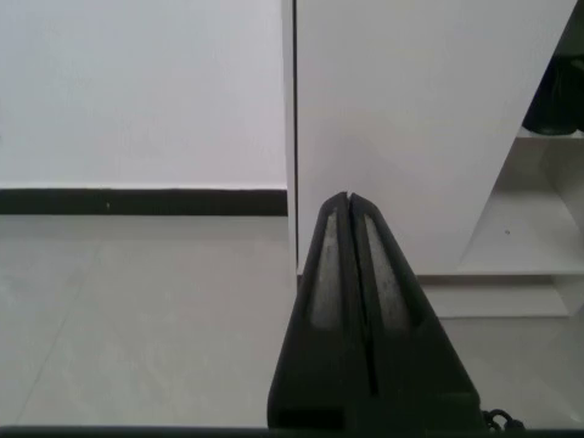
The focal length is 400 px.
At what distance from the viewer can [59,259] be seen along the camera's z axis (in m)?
0.841

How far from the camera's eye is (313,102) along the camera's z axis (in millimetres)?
431

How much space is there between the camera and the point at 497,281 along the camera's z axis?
0.781m

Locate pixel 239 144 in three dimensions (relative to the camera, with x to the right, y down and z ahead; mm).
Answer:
(-106, -149, 801)

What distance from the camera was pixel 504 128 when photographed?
452 mm

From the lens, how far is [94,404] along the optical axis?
0.652 meters

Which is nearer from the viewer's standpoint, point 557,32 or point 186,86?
point 557,32

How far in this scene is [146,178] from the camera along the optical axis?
2.807ft

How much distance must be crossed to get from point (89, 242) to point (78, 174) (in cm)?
14.6

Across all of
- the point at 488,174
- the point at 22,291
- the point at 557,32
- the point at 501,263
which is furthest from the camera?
the point at 22,291

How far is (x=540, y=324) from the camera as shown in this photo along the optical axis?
75.5cm

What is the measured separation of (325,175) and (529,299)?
1.813 ft

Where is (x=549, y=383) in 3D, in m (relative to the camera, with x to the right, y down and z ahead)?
(0.463, 0.297, 0.674)

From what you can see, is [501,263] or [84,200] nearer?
[501,263]

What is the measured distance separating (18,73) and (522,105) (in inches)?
31.49

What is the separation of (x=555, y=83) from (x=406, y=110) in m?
0.326

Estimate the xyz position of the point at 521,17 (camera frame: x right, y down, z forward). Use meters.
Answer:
(0.222, -0.196, 0.369)

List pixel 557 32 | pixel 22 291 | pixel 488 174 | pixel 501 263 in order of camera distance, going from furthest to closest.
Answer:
pixel 22 291 → pixel 501 263 → pixel 488 174 → pixel 557 32

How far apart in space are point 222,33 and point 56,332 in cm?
60.7

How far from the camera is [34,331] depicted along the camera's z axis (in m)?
0.738

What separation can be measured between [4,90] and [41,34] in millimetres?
142

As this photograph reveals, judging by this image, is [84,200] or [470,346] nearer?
[470,346]

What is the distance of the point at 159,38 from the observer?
0.671m
